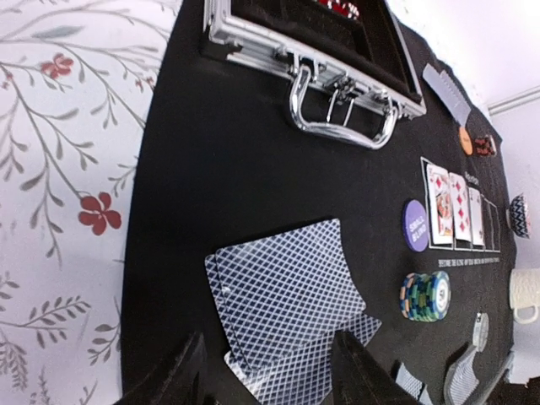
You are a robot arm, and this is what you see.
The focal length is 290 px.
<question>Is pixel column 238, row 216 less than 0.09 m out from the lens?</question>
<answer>no</answer>
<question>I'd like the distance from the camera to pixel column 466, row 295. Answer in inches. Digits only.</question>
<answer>11.7</answer>
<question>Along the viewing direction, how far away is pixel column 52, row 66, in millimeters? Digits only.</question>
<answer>100</answer>
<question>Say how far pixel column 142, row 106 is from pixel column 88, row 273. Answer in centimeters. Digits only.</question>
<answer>8.0</answer>
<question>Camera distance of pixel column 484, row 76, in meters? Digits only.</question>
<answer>0.578</answer>
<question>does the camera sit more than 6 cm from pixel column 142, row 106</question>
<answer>yes</answer>
